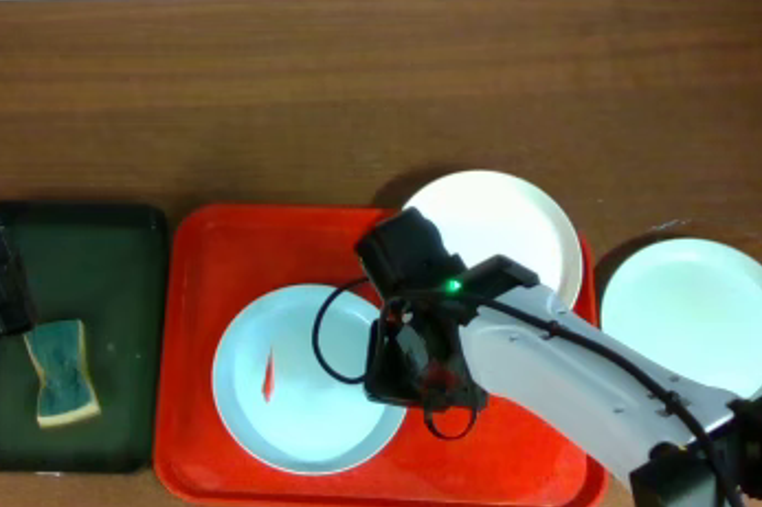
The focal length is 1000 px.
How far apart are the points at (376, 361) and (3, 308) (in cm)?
32.9
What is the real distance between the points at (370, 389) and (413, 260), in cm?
14.3
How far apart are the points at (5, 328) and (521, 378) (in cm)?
31.5
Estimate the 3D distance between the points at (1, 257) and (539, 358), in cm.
32.7
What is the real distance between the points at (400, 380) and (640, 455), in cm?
33.6
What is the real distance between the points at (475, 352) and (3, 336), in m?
0.293
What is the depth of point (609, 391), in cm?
52.6
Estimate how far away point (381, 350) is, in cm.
82.7
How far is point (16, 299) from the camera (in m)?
0.616
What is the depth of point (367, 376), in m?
0.820
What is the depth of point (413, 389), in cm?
80.2
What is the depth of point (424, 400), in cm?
81.6
